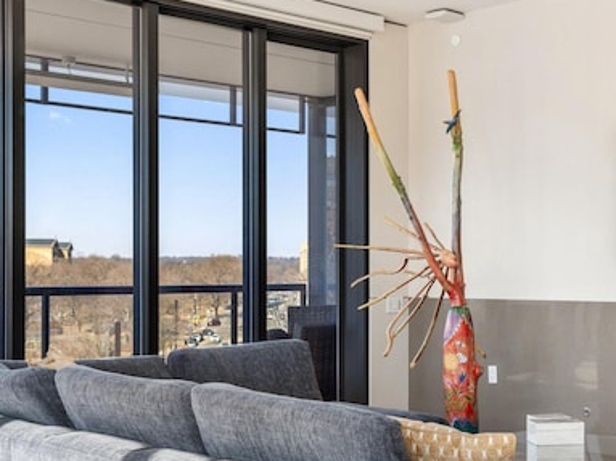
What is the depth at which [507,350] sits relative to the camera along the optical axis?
21.9 ft

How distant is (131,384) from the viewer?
356 cm

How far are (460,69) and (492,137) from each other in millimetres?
559

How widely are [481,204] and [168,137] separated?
6.85 feet

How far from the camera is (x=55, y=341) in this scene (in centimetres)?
568

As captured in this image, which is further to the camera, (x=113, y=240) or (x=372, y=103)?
(x=372, y=103)

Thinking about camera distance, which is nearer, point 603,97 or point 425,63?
point 603,97

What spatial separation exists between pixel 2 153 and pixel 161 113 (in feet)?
3.33

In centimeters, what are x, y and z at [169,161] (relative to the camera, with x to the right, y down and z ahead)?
(-80, -40, 620)

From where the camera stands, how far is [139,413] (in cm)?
346

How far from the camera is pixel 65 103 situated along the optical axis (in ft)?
19.0

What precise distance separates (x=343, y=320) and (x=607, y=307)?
1.87m

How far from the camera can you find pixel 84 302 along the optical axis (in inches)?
228

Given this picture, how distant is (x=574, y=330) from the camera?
6.26 m

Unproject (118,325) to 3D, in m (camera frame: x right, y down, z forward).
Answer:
(-1.05, 0.53, 5.94)

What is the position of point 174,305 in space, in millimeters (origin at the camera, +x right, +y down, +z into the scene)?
(-773, 440, 6197)

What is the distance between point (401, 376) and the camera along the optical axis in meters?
7.28

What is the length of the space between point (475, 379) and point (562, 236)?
1991mm

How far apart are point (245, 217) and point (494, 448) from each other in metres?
4.06

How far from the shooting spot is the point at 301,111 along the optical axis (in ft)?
22.9

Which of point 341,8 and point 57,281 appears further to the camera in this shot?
point 341,8
